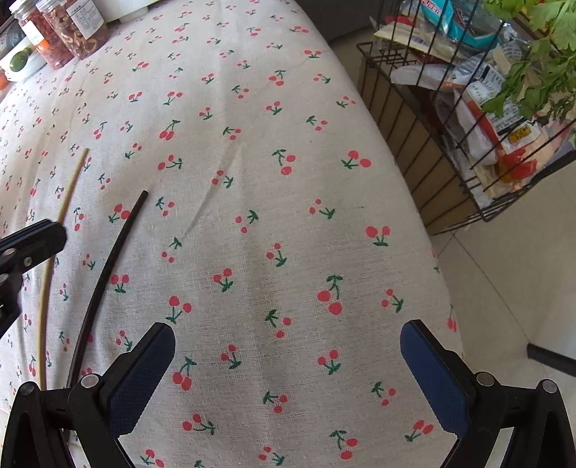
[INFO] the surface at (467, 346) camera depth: 42.6 centimeters.
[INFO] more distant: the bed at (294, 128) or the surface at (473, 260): No bed in this image.
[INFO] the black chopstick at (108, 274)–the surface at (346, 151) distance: 16.3 centimeters.
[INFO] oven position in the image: Can't see any oven.
